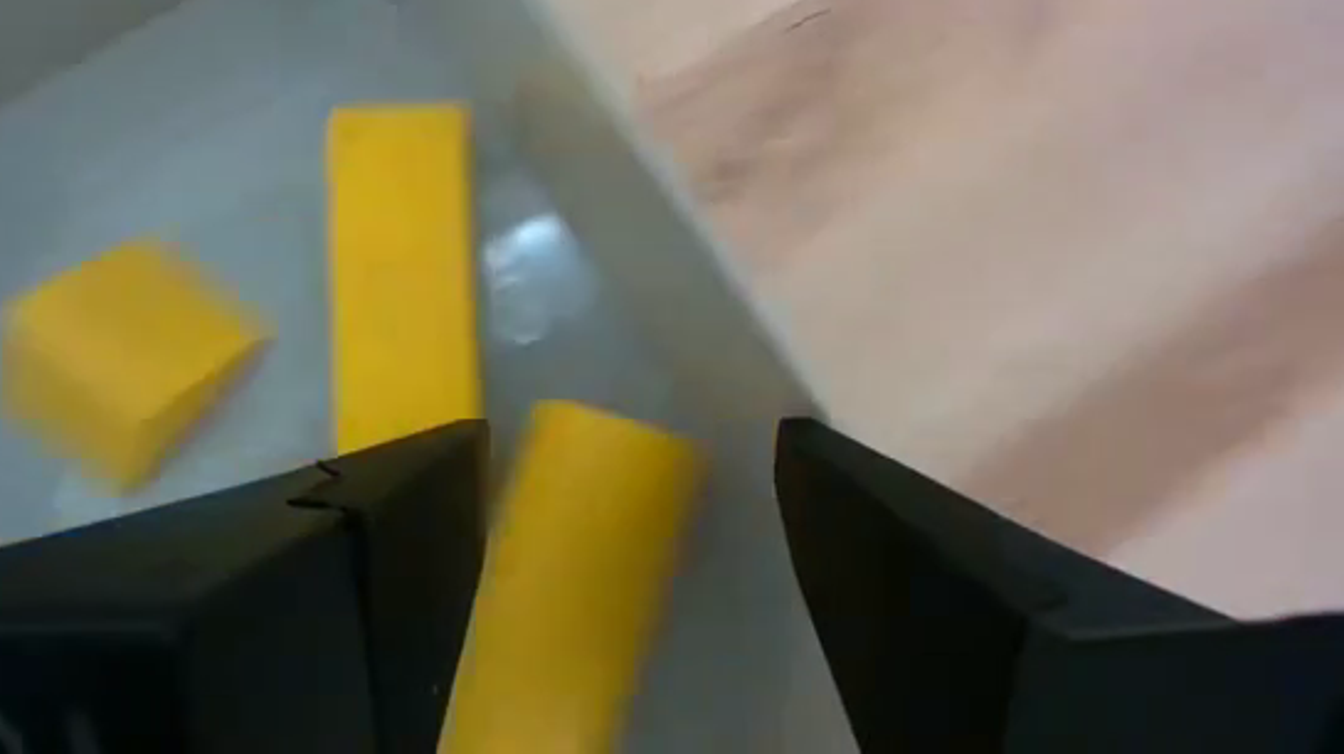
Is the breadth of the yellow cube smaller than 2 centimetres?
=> No
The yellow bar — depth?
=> 11.9 centimetres, roughly.
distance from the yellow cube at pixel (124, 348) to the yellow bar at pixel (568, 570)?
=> My estimate is 8.4 centimetres.
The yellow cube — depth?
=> About 13.5 centimetres.
